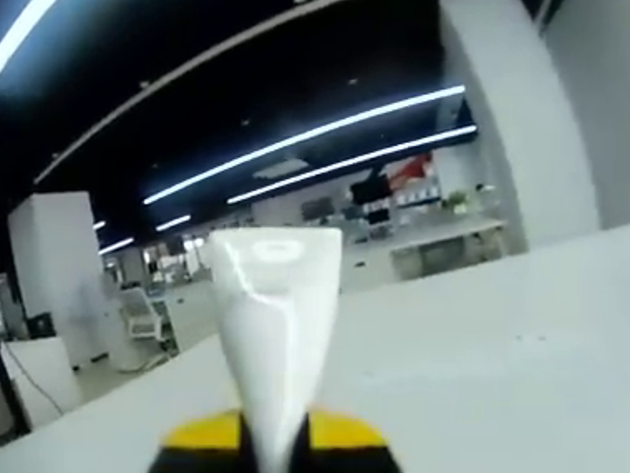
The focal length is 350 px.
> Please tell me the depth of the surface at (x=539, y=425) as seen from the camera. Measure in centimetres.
20.2
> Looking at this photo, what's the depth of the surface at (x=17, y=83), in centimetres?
188.2
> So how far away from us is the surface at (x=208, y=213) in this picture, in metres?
4.646
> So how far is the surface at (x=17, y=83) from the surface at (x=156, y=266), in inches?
126.2
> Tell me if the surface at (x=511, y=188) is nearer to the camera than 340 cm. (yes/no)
yes
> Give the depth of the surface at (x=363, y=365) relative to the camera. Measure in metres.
0.447
